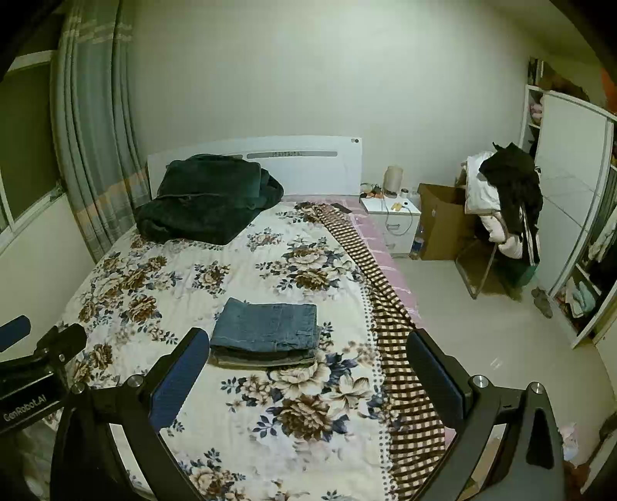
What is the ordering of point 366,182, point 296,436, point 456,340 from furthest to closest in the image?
1. point 366,182
2. point 456,340
3. point 296,436

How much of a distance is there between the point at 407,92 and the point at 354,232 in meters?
1.25

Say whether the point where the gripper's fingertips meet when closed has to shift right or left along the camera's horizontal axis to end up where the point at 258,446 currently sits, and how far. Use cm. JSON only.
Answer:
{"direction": "left", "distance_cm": 16.0}

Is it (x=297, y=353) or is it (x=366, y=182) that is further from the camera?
(x=366, y=182)

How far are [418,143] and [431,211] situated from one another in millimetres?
592

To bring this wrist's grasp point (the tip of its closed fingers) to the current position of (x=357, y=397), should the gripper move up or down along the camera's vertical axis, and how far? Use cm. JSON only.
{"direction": "down", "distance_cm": 42.3}

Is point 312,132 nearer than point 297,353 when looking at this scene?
No

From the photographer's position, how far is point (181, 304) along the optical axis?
98.7 cm

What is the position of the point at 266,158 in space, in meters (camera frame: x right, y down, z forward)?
(-0.322, -0.776, 1.665)

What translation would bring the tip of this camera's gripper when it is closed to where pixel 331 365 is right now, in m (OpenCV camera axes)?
(0.080, 0.337, 0.655)

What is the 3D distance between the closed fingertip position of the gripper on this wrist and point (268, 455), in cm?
72.1

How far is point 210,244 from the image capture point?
4.322ft

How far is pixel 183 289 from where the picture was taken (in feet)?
3.46

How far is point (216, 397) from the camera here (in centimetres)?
68.3

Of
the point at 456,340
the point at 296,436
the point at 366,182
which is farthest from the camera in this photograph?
the point at 366,182

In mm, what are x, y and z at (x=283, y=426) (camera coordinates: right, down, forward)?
(-81, 530, 622)

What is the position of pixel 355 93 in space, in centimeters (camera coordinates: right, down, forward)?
(35.4, -125.5, 143.0)

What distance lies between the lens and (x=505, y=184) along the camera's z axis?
113.5cm

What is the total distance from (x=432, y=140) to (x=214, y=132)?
180.6 cm

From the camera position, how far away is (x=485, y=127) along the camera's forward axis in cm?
146.6

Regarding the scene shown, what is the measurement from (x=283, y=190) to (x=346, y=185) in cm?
50.7

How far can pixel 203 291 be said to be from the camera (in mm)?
1052

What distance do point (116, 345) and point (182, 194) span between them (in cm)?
102.4

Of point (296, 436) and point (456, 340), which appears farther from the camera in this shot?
point (456, 340)

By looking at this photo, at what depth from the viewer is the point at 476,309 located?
5.045ft

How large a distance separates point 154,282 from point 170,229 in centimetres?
37.5

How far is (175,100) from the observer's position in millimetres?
1348
